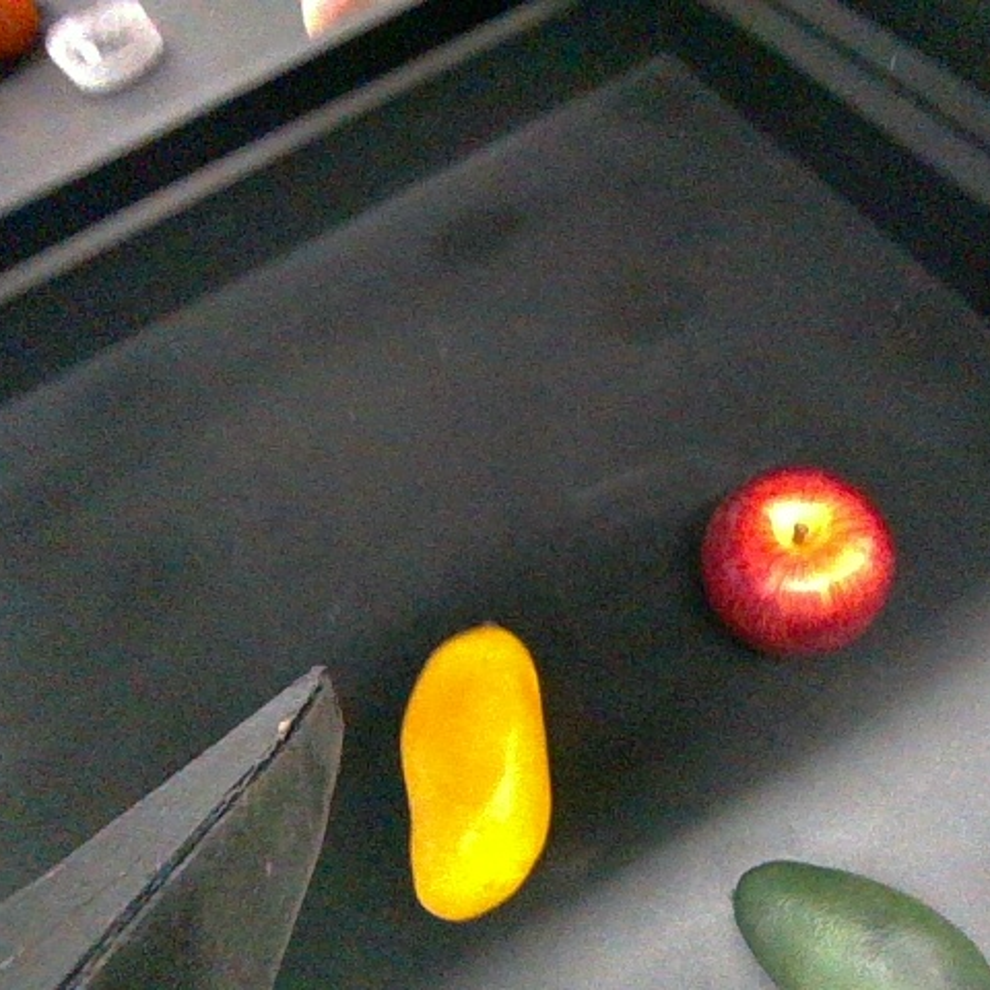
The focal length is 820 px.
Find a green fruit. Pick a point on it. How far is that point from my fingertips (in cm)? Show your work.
Where the fingertips would meet: at (653, 688), depth ≈ 10.0 cm
Green fruit: at (859, 931), depth ≈ 28.0 cm
Forward = object depth - fingertip depth = 28.0 - 10.0 = 18.0 cm
Right of the fingertips ≈ 8.5 cm
Down from the fingertips ≈ 12.4 cm
Straight-line distance = √(forward² + right² + down²) = √(18.0² + 8.5² + 12.4²) = 23.5 cm
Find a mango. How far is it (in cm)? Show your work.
Pixel: (475, 772)
Opposite edges: (462, 632), (489, 909)
Apparent span = √((489 - 462)² + (909 - 632)²) = 278 px
Physical span ≈ 11.5 cm
Depth = focal length × physical span / apparent span = 820 × 11.5 / 278 = 33.9 cm
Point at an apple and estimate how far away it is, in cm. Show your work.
Pixel: (799, 562)
Opposite edges: (729, 496), (863, 630)
Apparent span = √((863 - 729)² + (630 - 496)²) = 190 px
Physical span ≈ 7.9 cm
Depth = focal length × physical span / apparent span = 820 × 7.9 / 190 = 34.1 cm
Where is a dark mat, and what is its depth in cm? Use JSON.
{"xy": [549, 312], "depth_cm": 50.4}
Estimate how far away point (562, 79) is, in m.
0.58
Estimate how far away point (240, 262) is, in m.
0.57
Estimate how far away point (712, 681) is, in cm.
37.5
